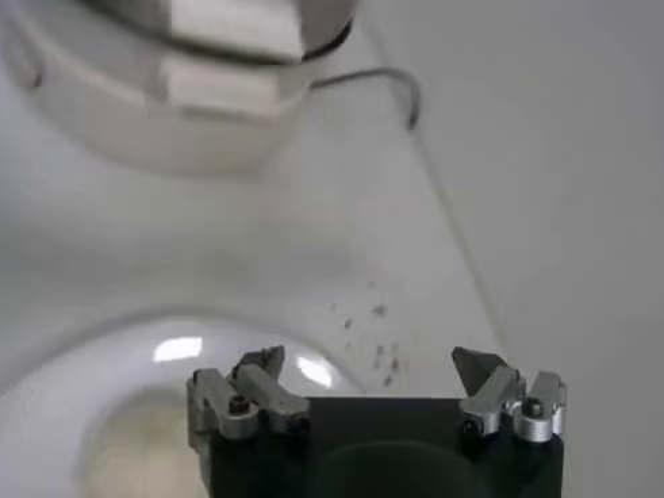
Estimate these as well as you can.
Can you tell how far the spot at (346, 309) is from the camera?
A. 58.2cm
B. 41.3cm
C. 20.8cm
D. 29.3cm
B

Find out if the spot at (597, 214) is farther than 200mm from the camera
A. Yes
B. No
A

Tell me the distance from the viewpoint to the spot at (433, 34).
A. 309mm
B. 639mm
B

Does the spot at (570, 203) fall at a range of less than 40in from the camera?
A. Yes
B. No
A

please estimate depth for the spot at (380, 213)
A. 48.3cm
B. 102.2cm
A

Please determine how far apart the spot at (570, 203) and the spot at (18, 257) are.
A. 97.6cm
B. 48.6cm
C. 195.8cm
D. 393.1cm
B

